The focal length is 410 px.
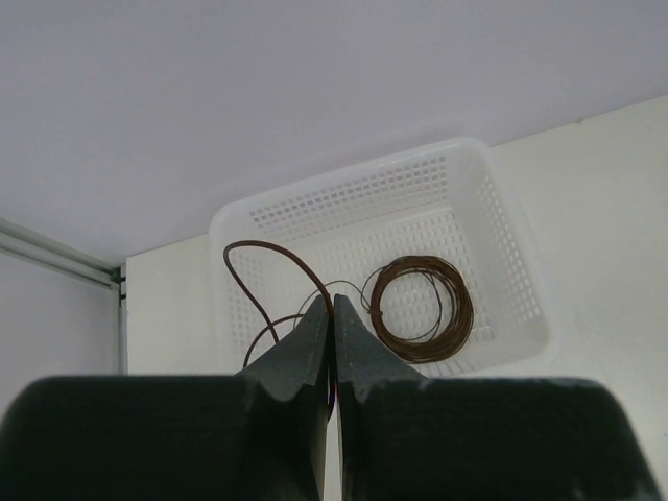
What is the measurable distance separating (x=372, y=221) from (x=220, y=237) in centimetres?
20.0

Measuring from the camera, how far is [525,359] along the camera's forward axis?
38.2cm

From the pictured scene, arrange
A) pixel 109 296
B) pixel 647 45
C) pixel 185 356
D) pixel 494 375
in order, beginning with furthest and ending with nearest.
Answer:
pixel 109 296 > pixel 185 356 > pixel 647 45 > pixel 494 375

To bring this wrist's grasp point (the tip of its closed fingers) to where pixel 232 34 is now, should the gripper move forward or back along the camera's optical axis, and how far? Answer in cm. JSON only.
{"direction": "forward", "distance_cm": 18.3}

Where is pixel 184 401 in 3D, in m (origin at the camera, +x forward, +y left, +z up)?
(0.033, 0.012, -0.012)

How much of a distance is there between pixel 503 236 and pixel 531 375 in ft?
0.490

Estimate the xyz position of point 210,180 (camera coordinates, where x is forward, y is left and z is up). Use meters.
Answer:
(0.505, 0.156, 0.095)

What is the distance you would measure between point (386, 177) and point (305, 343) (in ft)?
1.393

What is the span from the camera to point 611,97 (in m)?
0.521

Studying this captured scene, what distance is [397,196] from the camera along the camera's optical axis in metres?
0.528

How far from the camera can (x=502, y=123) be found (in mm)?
524

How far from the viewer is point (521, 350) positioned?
431 millimetres

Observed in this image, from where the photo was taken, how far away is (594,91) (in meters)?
0.502

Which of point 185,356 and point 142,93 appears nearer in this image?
point 142,93

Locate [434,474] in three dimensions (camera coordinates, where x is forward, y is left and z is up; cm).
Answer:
(2.9, -0.7, -1.6)

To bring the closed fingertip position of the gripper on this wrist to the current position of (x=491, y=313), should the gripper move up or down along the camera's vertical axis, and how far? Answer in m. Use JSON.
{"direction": "down", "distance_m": 0.050}

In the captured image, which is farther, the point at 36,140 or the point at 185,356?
the point at 185,356

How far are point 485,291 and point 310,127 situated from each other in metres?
0.285

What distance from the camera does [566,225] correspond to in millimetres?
511

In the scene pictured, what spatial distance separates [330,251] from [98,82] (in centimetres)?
32.4

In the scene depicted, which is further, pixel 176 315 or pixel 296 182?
pixel 176 315

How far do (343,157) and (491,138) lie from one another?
0.669ft

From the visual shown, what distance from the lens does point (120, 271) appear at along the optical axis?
66.3 centimetres

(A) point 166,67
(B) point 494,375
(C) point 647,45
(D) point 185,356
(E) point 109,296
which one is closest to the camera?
(A) point 166,67

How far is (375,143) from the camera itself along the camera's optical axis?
50.5 cm

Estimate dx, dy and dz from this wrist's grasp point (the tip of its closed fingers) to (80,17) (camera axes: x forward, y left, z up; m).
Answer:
(0.146, 0.185, 0.192)

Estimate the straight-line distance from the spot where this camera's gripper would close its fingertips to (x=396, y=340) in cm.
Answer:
36.2
